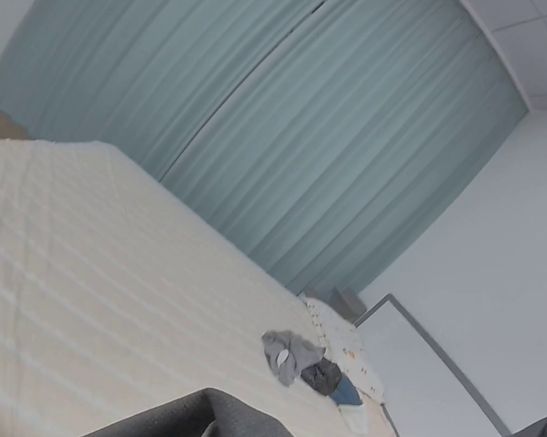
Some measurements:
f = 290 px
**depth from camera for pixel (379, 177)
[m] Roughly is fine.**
Roughly 2.00 m from the viewpoint.

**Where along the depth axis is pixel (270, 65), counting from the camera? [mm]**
The depth is 1750 mm.

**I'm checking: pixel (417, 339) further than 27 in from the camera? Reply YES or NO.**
YES.

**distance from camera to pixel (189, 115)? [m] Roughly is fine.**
It's roughly 1.75 m from the lens.

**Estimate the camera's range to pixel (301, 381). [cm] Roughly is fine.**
90 cm, roughly.

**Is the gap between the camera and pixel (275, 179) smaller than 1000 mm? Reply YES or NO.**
NO.

